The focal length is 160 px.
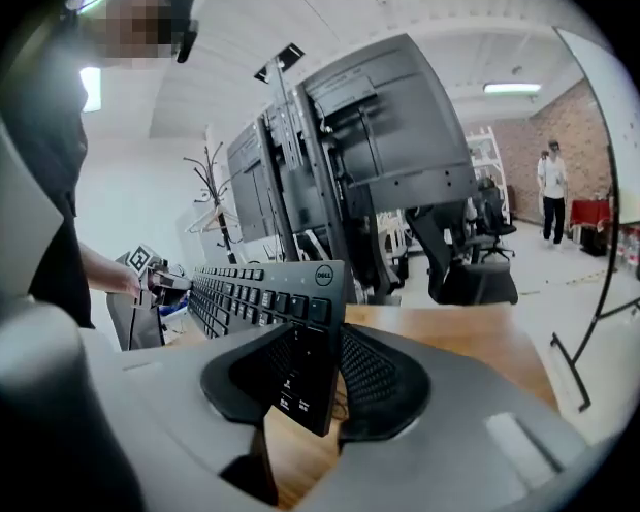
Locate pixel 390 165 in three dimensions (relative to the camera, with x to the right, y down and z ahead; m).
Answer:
(0.222, -0.284, 0.422)

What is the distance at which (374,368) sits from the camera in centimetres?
6.2

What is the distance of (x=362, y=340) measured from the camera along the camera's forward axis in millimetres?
76

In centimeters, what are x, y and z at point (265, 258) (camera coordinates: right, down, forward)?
(-74.6, 3.7, 207.0)

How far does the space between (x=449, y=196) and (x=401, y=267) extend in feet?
2.780

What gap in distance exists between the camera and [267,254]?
1.969m

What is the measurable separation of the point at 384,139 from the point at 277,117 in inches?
16.36

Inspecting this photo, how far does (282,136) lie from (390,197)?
45.4cm

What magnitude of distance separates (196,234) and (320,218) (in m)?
1.321

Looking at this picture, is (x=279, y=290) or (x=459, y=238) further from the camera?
(x=459, y=238)

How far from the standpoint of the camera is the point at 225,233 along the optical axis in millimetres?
931

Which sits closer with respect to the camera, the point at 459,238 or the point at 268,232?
the point at 268,232

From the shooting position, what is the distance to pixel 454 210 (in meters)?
1.319

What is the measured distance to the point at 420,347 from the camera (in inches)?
2.39

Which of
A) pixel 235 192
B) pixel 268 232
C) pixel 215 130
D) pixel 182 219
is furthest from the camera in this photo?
pixel 215 130

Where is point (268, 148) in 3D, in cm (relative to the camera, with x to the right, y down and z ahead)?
(-19.7, -41.4, 50.8)

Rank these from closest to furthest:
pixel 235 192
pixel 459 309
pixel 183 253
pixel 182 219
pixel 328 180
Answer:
1. pixel 459 309
2. pixel 328 180
3. pixel 235 192
4. pixel 182 219
5. pixel 183 253

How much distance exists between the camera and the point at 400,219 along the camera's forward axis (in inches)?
102.30

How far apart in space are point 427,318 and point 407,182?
378 mm

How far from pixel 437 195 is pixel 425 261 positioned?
248.0cm

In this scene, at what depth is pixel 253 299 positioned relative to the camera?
131 mm

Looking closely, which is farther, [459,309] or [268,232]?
[268,232]

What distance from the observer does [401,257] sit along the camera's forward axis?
102.6cm
